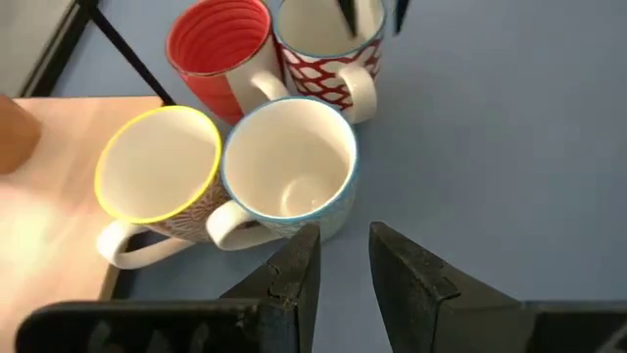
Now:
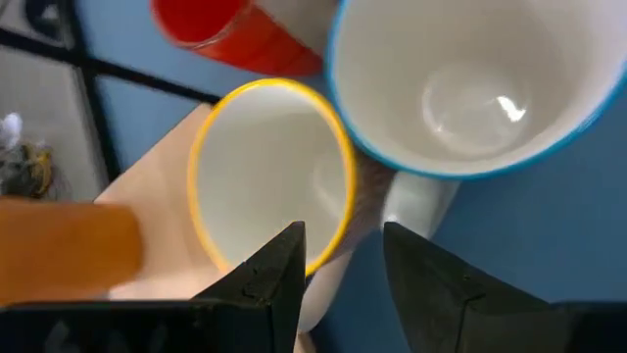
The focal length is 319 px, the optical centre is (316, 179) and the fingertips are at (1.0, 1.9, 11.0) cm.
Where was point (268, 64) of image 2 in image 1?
[215, 106]
